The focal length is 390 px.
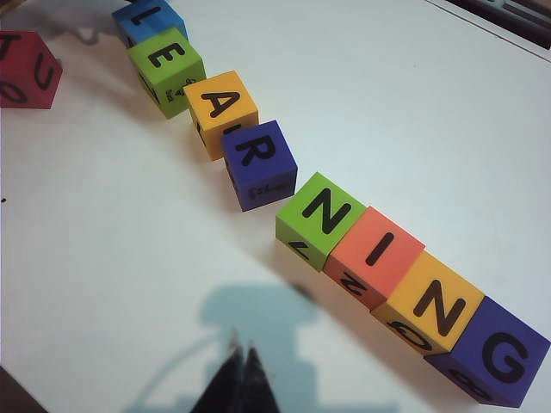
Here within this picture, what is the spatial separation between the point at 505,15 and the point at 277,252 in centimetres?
39.4

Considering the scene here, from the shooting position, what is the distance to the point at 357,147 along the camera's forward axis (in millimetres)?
383

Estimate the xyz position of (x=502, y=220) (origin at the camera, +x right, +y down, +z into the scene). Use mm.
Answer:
(199, 14, 354)

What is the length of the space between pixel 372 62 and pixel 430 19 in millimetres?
100

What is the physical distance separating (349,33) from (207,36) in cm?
15.9

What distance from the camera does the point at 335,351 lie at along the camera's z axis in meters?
0.306

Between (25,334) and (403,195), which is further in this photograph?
(403,195)

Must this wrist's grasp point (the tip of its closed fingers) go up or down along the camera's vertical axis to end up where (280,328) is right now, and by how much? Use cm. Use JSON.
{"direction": "down", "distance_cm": 6.1}

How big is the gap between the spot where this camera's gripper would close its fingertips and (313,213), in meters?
0.208

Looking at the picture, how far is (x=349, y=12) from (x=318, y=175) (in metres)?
0.253

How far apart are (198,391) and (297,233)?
13.8 centimetres

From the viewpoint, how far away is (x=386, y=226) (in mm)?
295

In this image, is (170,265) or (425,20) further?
(425,20)

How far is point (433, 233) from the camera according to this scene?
0.348 m

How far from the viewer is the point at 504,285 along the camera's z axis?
0.330 meters

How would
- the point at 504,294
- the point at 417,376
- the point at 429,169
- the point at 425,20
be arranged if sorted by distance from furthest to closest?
the point at 425,20 > the point at 429,169 > the point at 504,294 > the point at 417,376

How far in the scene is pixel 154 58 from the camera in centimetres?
35.9

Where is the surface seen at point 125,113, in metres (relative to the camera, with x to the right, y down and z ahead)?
(-0.156, -0.092, 0.394)

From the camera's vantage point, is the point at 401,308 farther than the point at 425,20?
No

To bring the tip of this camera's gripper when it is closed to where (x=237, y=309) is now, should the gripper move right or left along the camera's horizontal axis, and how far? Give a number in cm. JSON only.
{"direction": "left", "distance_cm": 2.6}

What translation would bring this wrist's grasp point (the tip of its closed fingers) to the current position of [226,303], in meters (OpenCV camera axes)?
(-0.035, 0.043, 0.223)

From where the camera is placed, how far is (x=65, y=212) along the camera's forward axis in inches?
13.73

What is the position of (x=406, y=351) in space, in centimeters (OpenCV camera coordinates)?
(9.8, 11.4, 30.6)

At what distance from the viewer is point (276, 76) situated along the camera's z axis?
418 millimetres

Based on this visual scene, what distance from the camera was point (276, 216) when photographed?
29.9 cm

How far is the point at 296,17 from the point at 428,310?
0.352m

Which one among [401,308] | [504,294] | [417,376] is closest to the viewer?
[401,308]
